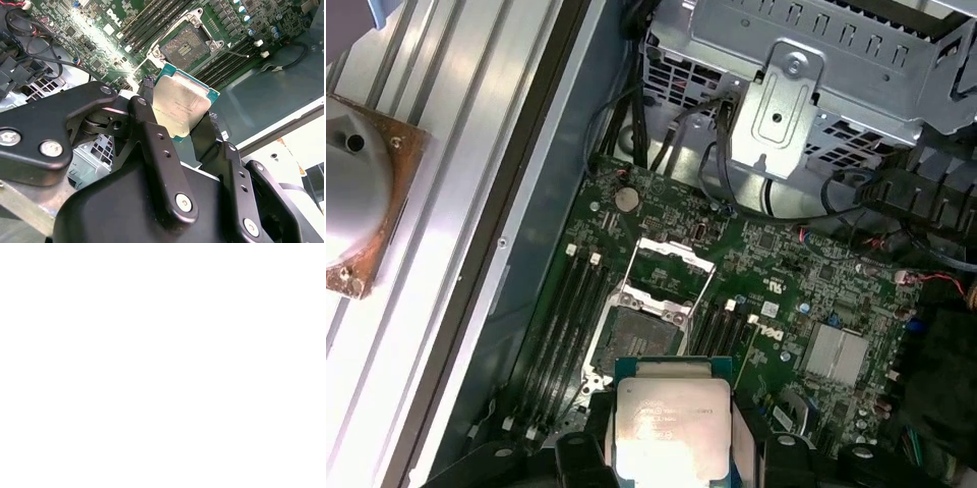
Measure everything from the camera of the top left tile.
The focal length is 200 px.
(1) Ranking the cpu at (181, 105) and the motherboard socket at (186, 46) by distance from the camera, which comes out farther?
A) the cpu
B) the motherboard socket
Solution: B)
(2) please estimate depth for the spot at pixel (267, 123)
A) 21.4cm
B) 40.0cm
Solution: A)
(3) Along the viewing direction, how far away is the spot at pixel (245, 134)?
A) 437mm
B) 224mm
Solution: B)
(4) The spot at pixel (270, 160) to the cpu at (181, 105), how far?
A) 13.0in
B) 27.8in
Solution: A)
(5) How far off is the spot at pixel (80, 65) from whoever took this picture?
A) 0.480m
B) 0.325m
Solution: B)
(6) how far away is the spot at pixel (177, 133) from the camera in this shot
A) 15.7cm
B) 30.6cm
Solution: A)
